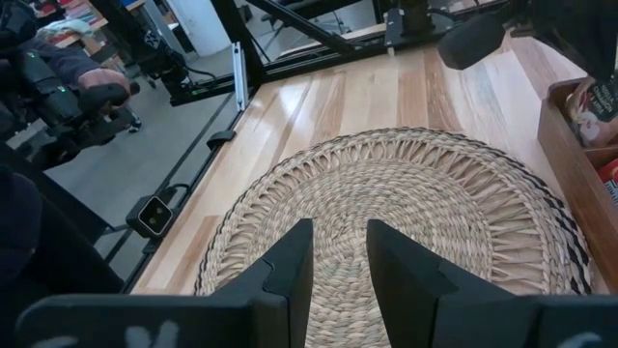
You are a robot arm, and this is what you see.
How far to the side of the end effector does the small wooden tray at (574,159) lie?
Roughly 8.3 inches right for the small wooden tray.
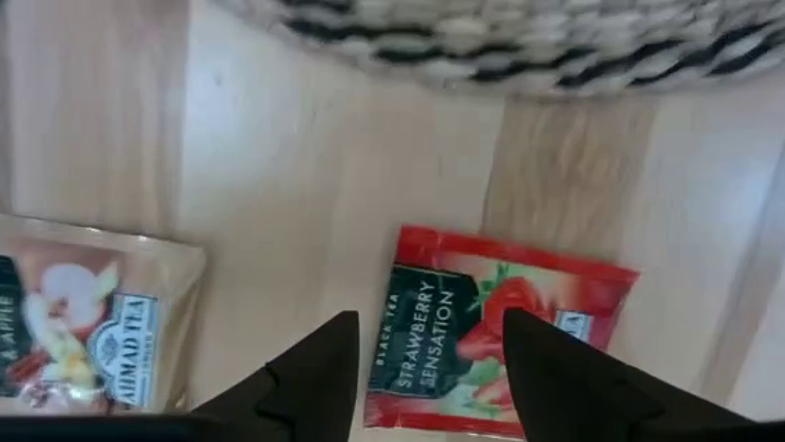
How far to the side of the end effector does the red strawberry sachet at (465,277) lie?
Roughly 0.4 inches right for the red strawberry sachet at (465,277).
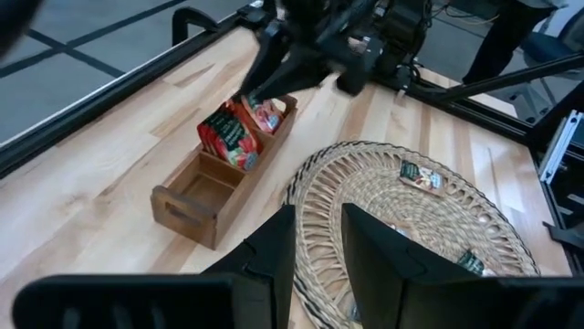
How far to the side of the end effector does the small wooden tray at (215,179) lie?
Roughly 4.3 inches left for the small wooden tray.
